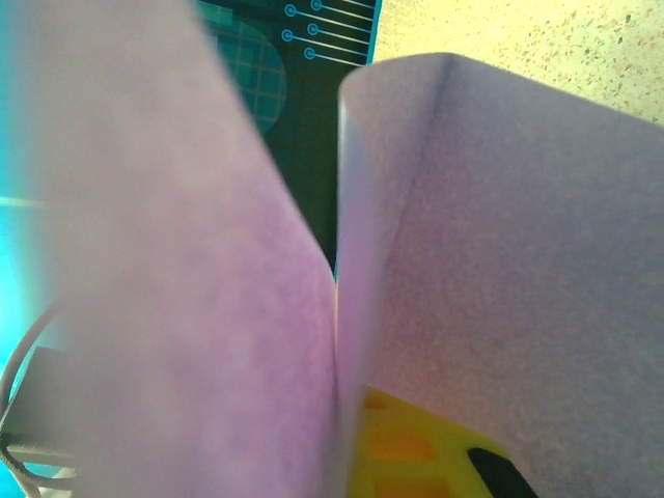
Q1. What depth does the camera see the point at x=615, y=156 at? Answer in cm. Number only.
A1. 20.7

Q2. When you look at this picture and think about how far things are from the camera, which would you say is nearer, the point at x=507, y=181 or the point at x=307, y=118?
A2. point at x=507, y=181

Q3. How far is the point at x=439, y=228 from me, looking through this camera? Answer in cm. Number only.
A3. 22.2

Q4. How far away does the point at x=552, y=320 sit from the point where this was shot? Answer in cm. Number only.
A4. 18.9

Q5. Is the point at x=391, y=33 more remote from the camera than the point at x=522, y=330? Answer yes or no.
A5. yes

